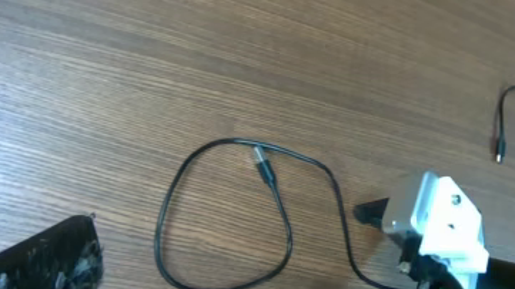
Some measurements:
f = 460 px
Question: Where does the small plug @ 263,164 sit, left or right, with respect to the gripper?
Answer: left

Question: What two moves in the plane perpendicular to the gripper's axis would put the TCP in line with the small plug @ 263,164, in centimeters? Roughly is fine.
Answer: left by 5 centimetres; down by 15 centimetres

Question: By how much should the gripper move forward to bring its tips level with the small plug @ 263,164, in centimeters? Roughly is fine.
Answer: roughly 23 centimetres

